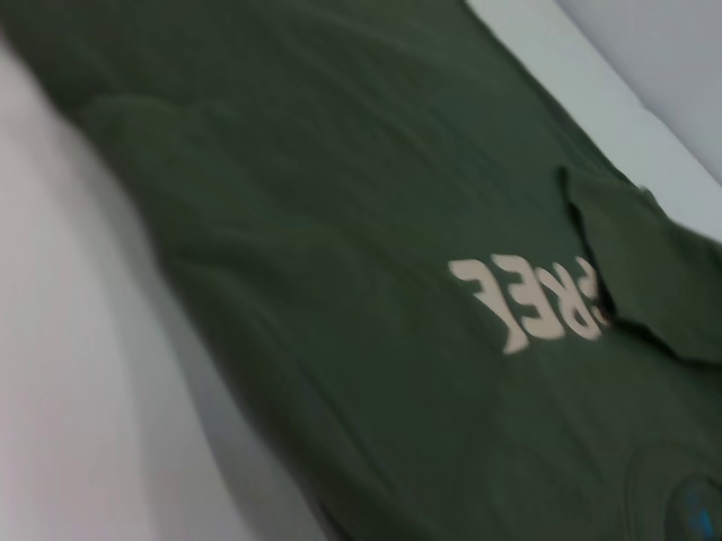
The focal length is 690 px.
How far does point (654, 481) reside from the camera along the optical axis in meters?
0.344

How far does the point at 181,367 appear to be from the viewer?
237mm

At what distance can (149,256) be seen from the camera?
26.2cm

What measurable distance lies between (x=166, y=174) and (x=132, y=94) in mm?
51

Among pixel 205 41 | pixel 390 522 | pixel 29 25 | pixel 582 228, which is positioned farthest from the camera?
pixel 582 228

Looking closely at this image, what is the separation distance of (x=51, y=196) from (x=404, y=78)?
0.302 metres

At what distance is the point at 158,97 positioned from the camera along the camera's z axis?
31.4cm

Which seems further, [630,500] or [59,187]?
[630,500]

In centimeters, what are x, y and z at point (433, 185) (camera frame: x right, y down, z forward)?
(4.8, -5.3, 41.0)

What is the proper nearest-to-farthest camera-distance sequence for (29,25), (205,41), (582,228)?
(29,25) < (205,41) < (582,228)

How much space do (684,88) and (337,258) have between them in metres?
0.755

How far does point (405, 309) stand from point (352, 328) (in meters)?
0.038

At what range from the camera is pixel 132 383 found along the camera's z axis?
0.222 m

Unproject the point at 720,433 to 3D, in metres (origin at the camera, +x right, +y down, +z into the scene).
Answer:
(0.221, 0.096, 0.417)

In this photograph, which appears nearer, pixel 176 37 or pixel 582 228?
pixel 176 37

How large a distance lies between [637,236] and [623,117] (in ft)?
1.059

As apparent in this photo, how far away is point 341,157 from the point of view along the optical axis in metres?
0.370

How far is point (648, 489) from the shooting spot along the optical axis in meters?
0.337

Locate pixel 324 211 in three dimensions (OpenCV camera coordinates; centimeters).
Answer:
(-1.4, -3.0, 32.7)

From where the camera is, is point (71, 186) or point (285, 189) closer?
point (71, 186)

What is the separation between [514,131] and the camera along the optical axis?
1.789 ft

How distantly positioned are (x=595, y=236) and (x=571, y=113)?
0.240 m

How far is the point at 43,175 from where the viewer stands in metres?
0.256
